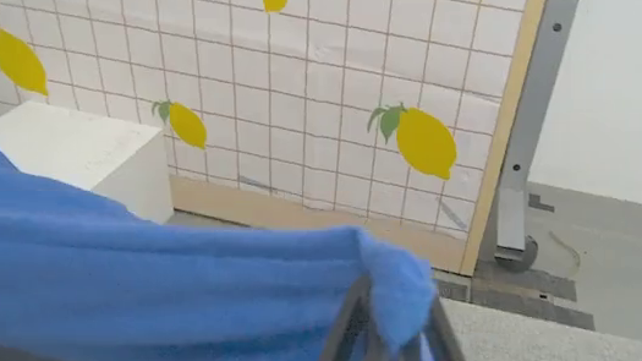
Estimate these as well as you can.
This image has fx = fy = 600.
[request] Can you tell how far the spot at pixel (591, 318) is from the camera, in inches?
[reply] 31.7 inches.
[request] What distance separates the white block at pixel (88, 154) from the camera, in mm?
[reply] 817 millimetres.
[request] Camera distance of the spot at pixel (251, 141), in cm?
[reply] 85.7 centimetres.
